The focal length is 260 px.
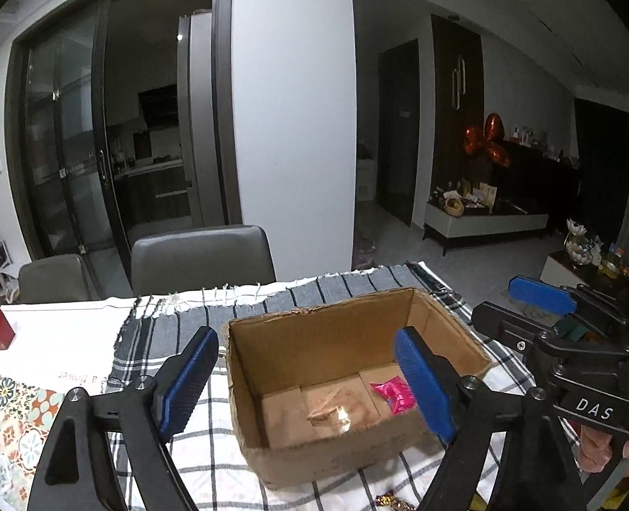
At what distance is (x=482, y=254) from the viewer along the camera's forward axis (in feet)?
7.22

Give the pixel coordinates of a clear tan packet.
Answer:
(326, 411)

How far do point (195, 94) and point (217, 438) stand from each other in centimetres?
144.5

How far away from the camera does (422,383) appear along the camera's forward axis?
82 millimetres

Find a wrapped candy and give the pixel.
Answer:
(395, 503)

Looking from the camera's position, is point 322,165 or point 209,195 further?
point 209,195

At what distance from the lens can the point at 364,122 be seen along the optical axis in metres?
3.13

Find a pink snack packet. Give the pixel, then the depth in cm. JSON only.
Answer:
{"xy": [392, 396], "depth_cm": 28.7}

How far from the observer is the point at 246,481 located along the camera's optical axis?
21.4 centimetres

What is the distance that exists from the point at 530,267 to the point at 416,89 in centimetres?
210.6

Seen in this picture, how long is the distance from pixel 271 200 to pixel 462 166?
6.519 ft

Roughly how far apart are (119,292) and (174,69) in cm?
270.6

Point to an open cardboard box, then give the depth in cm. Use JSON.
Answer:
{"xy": [335, 460], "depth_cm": 17.8}

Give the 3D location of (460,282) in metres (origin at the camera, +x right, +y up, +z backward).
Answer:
(1.126, -0.202, -1.808)

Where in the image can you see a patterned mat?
(5, 422)

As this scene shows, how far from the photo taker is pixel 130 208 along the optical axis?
2769mm

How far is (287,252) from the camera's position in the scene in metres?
1.43

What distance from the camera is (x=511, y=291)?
0.516 feet

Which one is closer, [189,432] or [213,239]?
[189,432]

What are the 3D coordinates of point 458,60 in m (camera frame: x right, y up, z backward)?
(1.343, 1.791, -1.650)

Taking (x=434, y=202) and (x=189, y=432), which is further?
(x=434, y=202)

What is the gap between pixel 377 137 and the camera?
3186 millimetres
